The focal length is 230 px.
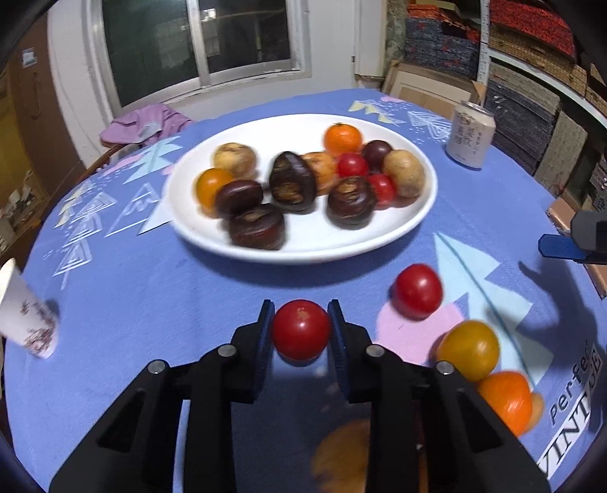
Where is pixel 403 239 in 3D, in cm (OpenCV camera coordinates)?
(8.4, -0.8, 17.6)

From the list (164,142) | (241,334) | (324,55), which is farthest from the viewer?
(324,55)

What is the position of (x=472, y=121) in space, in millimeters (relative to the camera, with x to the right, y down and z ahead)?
(226, -169, 208)

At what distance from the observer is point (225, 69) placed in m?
0.974

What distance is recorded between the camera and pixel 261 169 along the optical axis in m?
0.244

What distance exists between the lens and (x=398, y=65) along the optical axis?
1.012 meters

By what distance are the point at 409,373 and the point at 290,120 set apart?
0.317m

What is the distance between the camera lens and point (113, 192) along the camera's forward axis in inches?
10.66

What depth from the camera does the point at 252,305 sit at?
0.147 m

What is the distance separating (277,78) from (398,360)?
1400 millimetres

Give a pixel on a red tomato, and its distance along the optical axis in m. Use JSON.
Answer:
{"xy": [301, 329], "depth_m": 0.099}

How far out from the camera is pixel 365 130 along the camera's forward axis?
26.2 centimetres

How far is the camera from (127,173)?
298 mm

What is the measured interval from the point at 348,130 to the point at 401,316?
192mm

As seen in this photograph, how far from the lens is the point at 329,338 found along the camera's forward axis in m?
0.111

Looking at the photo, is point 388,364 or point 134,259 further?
point 134,259

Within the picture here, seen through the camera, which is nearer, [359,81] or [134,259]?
[134,259]

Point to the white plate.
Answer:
[304,250]

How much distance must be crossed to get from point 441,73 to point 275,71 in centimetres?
95.1
